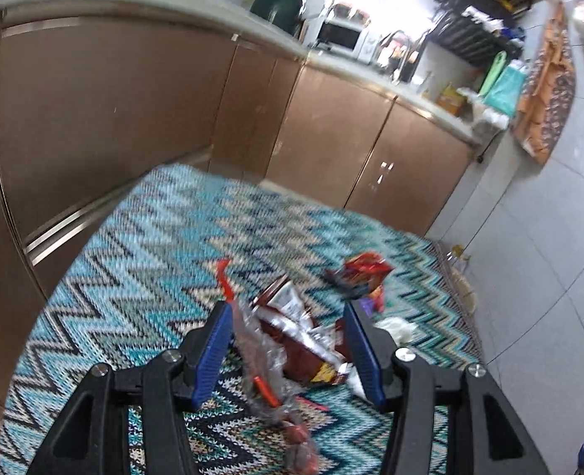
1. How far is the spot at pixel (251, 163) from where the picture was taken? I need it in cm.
Estimated at 106.9 centimeters.
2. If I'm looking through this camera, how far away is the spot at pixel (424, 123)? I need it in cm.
It's about 96.4 centimeters away.
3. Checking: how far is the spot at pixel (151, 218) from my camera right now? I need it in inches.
About 12.2 inches from the camera.
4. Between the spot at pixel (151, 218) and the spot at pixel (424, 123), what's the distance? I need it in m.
It comes to 1.137 meters.
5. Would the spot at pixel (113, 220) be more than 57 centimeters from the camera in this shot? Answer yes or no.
No.
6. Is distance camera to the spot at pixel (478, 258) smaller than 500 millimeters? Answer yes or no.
No.
